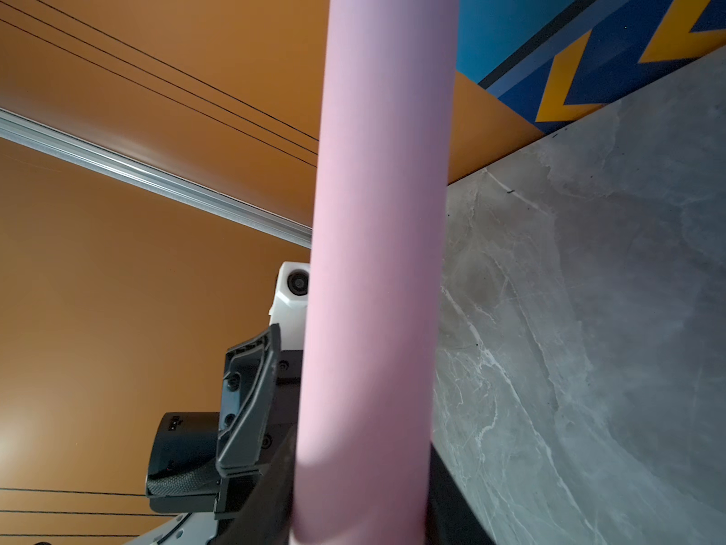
What depth does the camera see point (94, 209) at? Answer: 655mm
What depth does the camera see point (296, 115) at? Answer: 392mm
What depth does the camera see point (488, 515) at? Answer: 244mm
What depth does the camera see point (344, 486) at? Answer: 62mm
